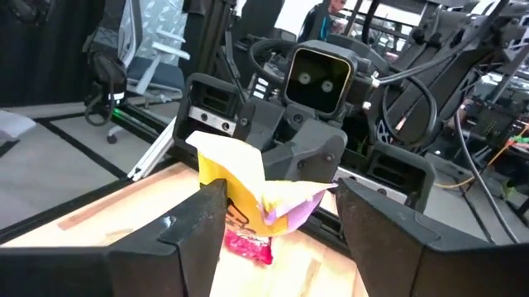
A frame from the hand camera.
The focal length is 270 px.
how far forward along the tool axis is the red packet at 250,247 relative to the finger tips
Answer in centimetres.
About 21.4 cm.
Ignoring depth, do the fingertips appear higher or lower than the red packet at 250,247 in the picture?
Higher.
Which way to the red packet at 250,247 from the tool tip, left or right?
Left.
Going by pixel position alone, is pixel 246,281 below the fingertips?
Yes.
